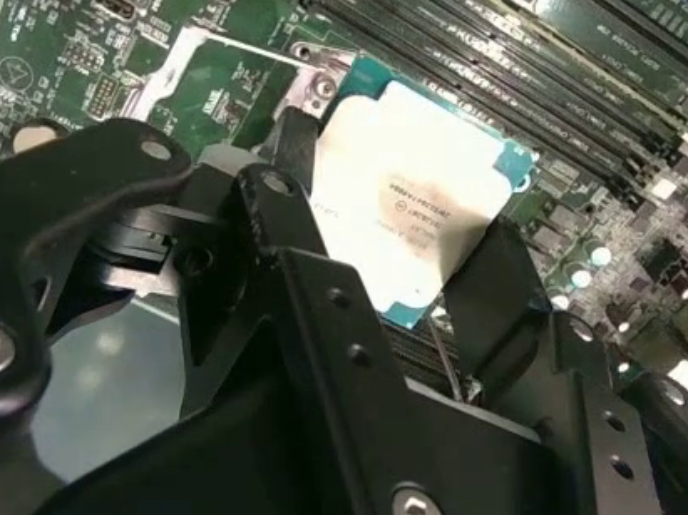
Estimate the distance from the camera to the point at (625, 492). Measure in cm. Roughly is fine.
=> 8 cm
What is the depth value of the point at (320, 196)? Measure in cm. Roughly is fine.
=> 14 cm
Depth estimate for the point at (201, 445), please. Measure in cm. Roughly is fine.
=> 7 cm
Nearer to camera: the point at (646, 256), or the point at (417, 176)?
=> the point at (417, 176)
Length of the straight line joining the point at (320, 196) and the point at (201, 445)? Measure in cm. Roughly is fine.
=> 8 cm
